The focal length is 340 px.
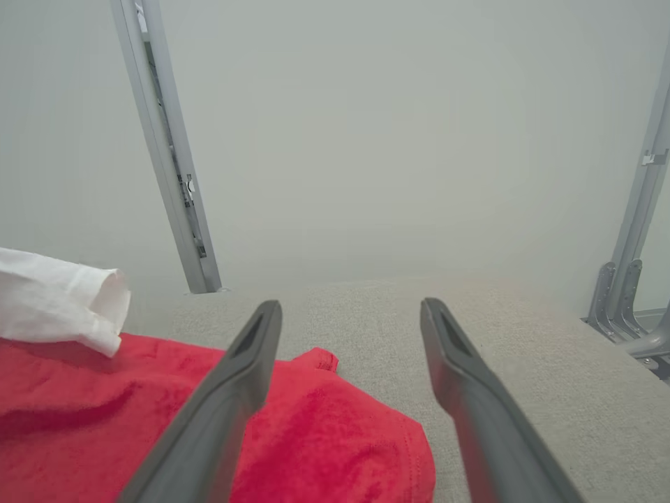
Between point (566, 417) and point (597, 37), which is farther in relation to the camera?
point (597, 37)

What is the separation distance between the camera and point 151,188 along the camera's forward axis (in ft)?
2.348

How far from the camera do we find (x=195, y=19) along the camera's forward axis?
63.5 cm

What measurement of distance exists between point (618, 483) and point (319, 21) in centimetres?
74.4

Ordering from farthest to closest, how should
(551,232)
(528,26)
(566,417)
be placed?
(551,232) → (528,26) → (566,417)

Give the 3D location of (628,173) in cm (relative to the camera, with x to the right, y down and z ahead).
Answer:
(65.8, -17.6, 75.0)

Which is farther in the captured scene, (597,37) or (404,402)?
(597,37)

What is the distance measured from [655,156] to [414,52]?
1.920 feet

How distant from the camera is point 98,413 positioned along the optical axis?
22.0cm

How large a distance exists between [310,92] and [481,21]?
0.340 metres

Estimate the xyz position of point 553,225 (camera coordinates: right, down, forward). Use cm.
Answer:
(50.6, -6.1, 78.5)

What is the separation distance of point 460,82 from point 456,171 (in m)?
0.167

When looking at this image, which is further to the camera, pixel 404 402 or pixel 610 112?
pixel 610 112

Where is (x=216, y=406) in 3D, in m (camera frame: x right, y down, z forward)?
(-0.024, 0.031, 0.068)

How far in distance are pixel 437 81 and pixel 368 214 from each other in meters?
0.289

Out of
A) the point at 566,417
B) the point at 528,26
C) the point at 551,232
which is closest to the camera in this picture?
the point at 566,417

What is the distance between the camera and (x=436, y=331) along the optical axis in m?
0.086

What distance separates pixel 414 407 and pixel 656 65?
2.877ft

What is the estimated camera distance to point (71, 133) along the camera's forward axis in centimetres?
67.2

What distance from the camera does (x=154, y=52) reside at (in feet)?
2.127

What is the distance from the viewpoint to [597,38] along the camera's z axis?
2.163ft

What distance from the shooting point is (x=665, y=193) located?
751 mm

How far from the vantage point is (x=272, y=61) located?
660 mm
